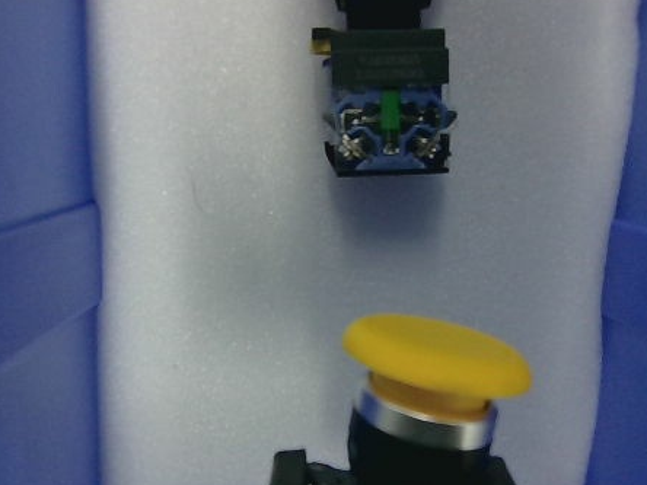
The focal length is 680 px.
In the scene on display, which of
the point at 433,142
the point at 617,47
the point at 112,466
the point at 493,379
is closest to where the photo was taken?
the point at 493,379

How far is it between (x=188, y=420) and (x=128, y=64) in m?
0.118

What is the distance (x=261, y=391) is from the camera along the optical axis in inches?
9.09

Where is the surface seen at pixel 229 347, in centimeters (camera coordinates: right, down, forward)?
(-3.2, 3.5, 22.8)

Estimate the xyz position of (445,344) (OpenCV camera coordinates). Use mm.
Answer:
(26, 22, 143)

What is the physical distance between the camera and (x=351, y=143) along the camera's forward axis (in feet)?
0.623

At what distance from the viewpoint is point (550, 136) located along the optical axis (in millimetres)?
217

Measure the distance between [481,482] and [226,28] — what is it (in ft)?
0.497

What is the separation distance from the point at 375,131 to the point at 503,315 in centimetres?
8.2

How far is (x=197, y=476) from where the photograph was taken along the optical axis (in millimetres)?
235

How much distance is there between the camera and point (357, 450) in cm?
13.5

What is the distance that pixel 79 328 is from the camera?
0.687 feet

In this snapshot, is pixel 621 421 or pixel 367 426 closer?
pixel 367 426

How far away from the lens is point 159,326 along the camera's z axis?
0.227 meters

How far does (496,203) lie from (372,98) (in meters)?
0.061

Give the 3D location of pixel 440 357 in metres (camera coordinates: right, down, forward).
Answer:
(0.024, 0.023, 0.135)

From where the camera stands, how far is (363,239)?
0.223 meters

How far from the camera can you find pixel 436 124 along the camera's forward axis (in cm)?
18.9

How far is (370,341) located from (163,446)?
0.400 ft

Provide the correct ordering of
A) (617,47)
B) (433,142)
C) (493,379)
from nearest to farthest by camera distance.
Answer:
(493,379), (433,142), (617,47)

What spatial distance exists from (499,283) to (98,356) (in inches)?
5.35

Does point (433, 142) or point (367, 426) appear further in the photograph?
point (433, 142)
